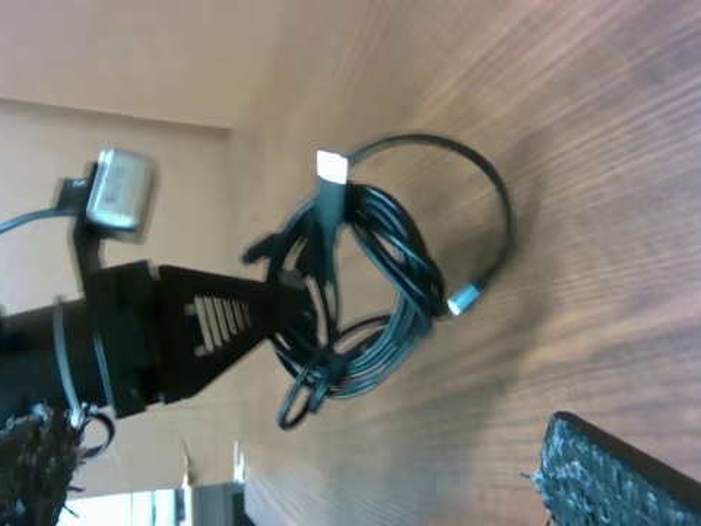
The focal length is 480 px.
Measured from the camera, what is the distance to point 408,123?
0.359m

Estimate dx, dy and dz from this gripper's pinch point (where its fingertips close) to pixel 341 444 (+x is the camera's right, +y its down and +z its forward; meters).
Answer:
(-0.003, 0.144, 0.370)

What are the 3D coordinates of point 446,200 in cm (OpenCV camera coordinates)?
(6.2, -4.0, 31.4)

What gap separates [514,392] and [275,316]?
0.133 m

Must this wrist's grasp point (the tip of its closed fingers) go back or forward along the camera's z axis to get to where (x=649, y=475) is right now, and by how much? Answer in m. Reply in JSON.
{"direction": "back", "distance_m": 0.025}

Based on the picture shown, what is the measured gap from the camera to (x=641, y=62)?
0.195 m

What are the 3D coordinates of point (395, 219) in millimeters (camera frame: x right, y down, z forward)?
(20, -19, 215)

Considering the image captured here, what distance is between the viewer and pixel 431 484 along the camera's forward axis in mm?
321

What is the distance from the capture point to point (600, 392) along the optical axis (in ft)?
0.685

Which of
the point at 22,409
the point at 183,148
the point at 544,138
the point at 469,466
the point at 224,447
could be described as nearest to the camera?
the point at 22,409

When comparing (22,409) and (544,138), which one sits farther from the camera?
(544,138)

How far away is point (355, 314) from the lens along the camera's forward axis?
436 millimetres

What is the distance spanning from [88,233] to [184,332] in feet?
0.237

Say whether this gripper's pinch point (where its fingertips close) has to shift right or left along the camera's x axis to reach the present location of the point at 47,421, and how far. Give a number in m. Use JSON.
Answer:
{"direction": "left", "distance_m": 0.048}

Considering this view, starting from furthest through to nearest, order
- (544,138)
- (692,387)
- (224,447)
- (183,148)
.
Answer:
(183,148)
(224,447)
(544,138)
(692,387)

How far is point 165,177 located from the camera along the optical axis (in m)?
1.036

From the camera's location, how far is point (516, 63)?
0.257 m

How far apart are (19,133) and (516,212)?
3.490 feet

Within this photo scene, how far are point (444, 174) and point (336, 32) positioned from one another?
27.2 cm

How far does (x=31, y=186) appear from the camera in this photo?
0.929 meters

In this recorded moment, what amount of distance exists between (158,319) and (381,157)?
0.241 m

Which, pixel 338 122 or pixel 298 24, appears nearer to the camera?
pixel 338 122

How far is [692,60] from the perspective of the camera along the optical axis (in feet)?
0.584

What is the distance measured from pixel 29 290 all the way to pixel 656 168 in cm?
102.0

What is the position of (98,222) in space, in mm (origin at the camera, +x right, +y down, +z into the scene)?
(-128, -20, 232)

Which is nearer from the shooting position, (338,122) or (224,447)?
(338,122)

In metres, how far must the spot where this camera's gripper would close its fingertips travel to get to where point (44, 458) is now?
0.050
